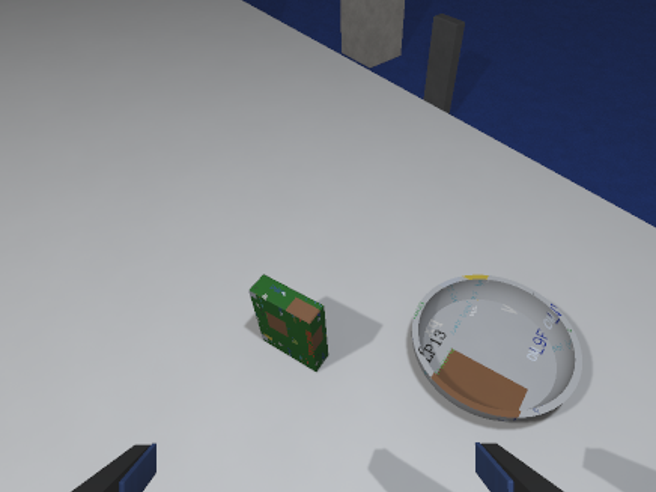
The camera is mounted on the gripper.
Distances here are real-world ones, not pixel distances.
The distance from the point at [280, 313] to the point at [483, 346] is 5.7 inches.
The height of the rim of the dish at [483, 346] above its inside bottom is 0.7 inches.
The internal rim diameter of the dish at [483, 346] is 3.9 inches.
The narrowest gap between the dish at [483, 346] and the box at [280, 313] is 2.3 inches.
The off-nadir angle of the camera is 42°.
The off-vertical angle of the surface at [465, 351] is 90°.
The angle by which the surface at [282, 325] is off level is 90°.
